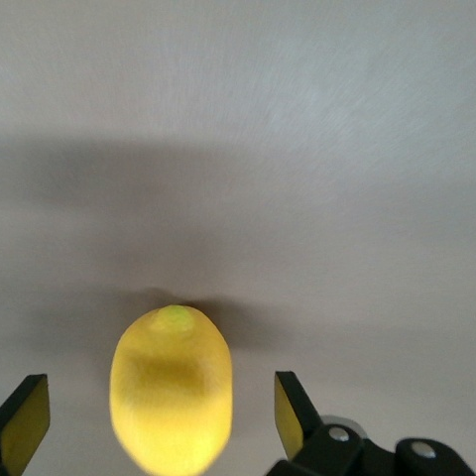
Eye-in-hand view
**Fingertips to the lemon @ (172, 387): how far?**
6 mm in a straight line.

